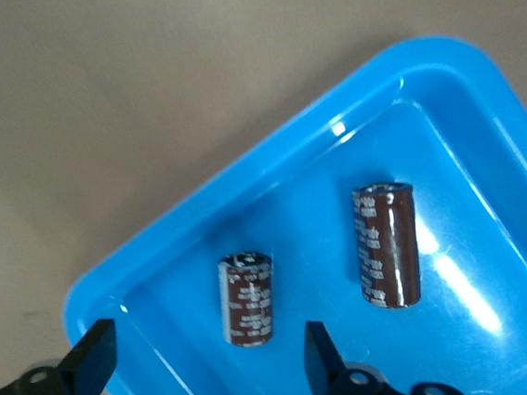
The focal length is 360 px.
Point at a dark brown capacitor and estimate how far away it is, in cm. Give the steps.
Pixel: (383, 205)
Endpoints: (358, 248), (416, 243)
Apparent span = √((416 − 358)² + (248 − 243)²) = 58 px
Physical span ≈ 2.8 cm
Distance from the camera = focal length × physical span ÷ apparent span = 360 × 2.8 ÷ 58 = 17.4 cm
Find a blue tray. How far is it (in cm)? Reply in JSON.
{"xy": [428, 117], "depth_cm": 18.9}
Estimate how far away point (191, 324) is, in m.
0.230
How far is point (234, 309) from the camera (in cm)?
19.2
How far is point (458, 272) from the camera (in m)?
0.203
